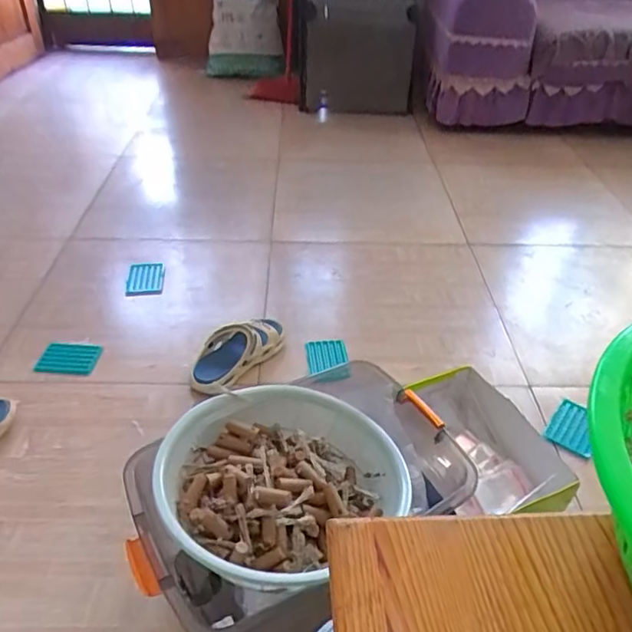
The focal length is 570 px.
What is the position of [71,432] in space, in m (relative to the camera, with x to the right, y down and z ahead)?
(-0.479, 0.229, 1.113)

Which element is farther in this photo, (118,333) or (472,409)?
(118,333)

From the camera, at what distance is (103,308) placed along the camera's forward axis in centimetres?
143.2

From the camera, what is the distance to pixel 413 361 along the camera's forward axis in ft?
4.277

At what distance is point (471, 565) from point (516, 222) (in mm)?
1552

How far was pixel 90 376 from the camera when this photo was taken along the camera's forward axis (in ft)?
4.068

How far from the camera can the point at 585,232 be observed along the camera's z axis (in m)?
1.718

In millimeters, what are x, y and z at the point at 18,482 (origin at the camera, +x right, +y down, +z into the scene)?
(-535, 298, 1018)

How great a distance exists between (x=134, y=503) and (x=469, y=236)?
4.225 ft

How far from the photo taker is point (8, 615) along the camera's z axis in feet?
2.763

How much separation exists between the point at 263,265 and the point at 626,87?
146.6cm

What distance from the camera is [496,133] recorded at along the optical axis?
215.3 centimetres

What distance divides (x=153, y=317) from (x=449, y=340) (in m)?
0.731

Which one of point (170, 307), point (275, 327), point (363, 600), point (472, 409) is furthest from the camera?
point (170, 307)

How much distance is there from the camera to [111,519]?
958mm

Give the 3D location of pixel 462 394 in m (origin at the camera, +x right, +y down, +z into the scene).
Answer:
(0.286, 0.154, 1.112)

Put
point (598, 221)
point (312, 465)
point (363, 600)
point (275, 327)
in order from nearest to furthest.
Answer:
point (363, 600) → point (312, 465) → point (275, 327) → point (598, 221)

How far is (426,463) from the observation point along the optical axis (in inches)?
41.39

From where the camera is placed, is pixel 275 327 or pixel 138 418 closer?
pixel 138 418

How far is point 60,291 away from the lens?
1.459 metres

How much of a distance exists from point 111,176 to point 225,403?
1.516 meters

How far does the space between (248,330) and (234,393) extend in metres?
0.410

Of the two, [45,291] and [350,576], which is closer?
[350,576]
